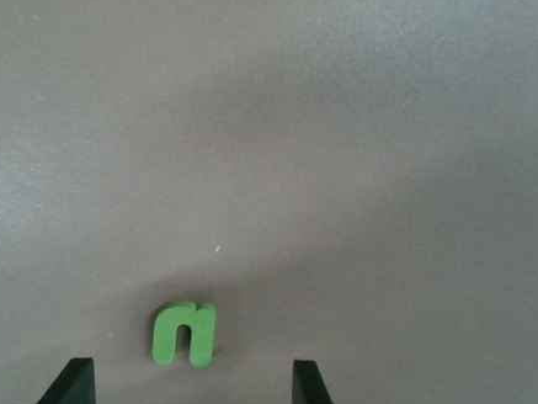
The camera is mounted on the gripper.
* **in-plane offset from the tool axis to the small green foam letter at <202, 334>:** right 3 mm, then up 14 mm
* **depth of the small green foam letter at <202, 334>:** 188 mm
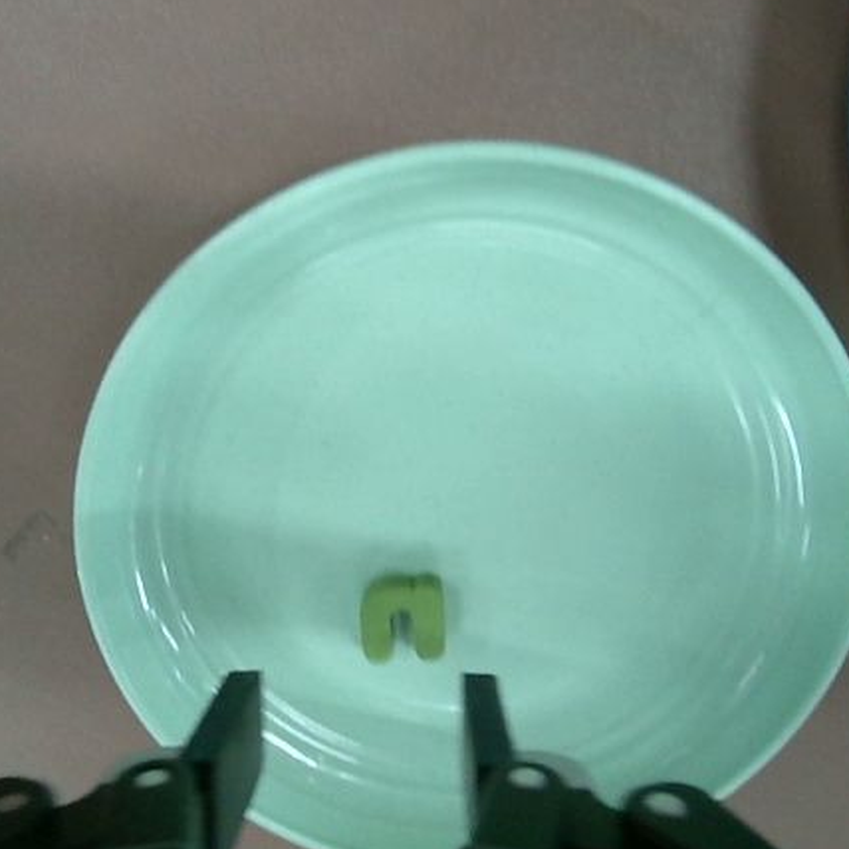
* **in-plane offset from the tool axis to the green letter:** right 9 mm, then up 20 mm
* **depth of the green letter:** 209 mm
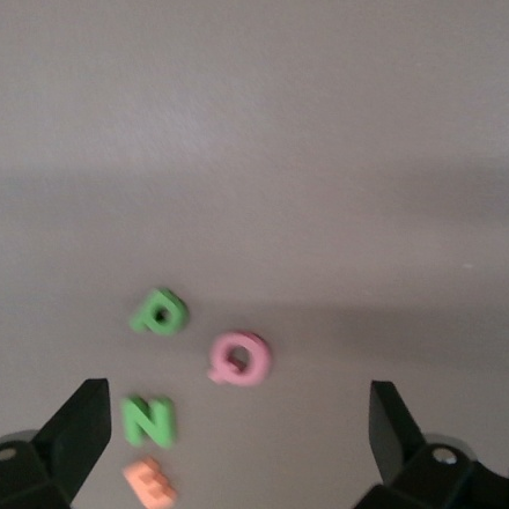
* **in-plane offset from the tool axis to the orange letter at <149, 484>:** left 68 mm, then down 114 mm
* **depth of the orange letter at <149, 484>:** 296 mm
